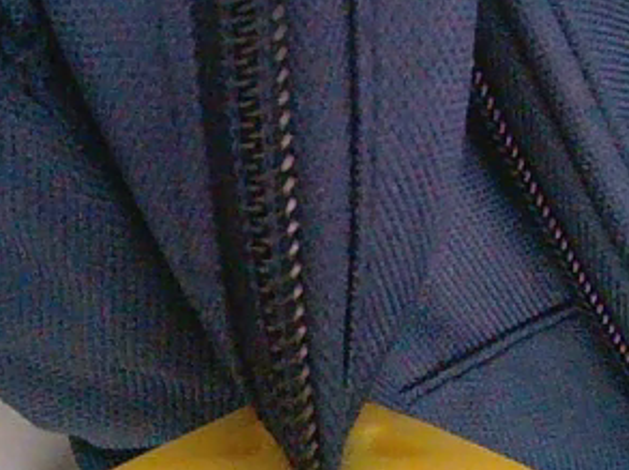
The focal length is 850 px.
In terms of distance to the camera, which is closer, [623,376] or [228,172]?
[228,172]

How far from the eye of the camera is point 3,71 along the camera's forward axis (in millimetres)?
82

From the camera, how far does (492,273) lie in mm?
113

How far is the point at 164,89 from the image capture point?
79 mm

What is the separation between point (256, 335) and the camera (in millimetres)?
81

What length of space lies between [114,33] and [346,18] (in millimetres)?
22

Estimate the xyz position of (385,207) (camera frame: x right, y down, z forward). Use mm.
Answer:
(7, -3, 81)

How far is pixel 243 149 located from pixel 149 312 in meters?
0.02

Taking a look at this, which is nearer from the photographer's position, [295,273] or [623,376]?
[295,273]

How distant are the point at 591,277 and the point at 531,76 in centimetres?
2.9

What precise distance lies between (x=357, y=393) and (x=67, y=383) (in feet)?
0.11

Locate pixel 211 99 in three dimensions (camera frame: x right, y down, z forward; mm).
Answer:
(-10, -13, 78)

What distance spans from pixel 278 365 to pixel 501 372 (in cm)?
4.8

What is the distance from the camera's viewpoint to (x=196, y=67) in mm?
78

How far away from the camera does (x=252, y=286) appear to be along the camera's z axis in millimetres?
80

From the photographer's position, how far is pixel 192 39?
0.253 ft

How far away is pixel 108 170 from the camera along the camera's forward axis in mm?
85

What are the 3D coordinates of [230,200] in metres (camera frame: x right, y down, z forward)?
(-0.008, -0.003, 0.079)

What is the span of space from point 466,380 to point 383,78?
0.05 metres

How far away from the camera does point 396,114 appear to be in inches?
3.09

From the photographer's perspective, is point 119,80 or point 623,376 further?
point 623,376
